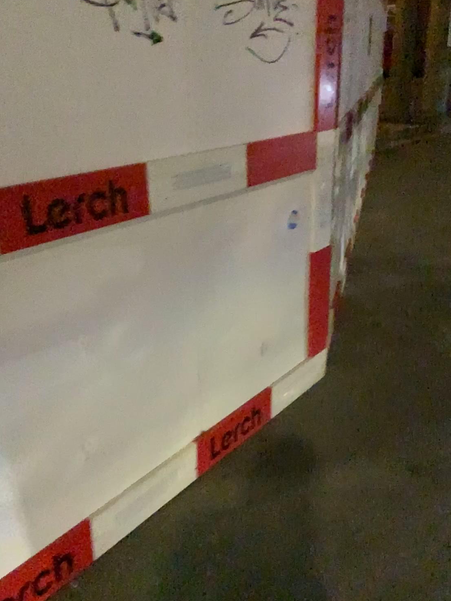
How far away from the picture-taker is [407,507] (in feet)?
5.24

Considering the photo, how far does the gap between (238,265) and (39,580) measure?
70 centimetres

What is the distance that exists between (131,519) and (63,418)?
23cm

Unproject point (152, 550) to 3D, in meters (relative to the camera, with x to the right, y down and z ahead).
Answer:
(-0.14, 0.47, 1.20)

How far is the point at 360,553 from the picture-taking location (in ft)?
5.37

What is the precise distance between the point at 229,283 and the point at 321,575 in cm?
80

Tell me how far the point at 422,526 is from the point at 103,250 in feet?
3.53

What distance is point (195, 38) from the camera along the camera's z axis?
158cm

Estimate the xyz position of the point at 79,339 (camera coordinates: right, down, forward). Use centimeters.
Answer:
(-30, 8, 133)

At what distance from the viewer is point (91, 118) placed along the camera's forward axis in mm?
1664

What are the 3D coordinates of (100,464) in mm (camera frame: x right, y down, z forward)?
(-239, 315, 1245)

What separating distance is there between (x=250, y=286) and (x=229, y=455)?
0.34 m

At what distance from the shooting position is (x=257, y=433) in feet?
4.26

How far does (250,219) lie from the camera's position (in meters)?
1.34

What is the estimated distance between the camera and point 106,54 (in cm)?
168

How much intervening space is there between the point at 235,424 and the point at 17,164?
79 centimetres

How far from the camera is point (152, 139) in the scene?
153 centimetres

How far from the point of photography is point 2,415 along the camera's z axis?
1236mm
